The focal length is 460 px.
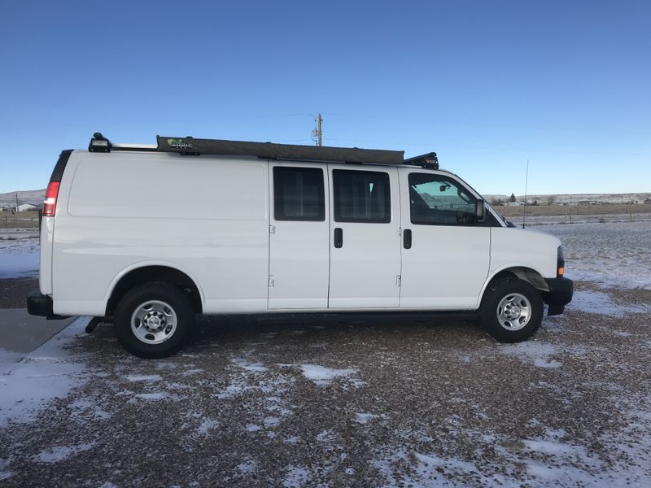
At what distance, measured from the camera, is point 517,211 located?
210ft

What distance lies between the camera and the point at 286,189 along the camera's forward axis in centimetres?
503

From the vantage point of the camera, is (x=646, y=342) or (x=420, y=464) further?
(x=646, y=342)

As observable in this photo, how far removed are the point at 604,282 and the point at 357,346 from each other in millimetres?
6989

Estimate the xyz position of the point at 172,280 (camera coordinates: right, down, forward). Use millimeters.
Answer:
(-1653, 390, 4938)

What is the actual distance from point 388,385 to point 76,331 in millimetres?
4227

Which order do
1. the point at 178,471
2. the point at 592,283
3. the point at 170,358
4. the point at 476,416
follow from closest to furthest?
the point at 178,471 < the point at 476,416 < the point at 170,358 < the point at 592,283

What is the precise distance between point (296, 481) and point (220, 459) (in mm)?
552

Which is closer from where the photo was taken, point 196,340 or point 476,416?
point 476,416

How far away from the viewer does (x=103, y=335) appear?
5.77 m

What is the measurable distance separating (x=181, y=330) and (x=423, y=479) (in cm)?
300

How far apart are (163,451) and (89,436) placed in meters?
0.62

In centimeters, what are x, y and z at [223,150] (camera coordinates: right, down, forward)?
(-106, -98, 478)

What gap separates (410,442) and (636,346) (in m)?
3.78

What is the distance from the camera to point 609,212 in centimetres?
6044

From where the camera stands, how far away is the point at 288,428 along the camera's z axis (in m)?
3.33

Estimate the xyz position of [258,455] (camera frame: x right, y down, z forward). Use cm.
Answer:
(-43, 136, 296)

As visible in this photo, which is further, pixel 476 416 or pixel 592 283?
pixel 592 283

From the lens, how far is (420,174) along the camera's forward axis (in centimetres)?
543

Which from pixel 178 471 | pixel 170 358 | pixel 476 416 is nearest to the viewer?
pixel 178 471

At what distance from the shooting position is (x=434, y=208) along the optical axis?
5.41m

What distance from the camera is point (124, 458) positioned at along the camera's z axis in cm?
290

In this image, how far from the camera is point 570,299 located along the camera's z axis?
5.57 m
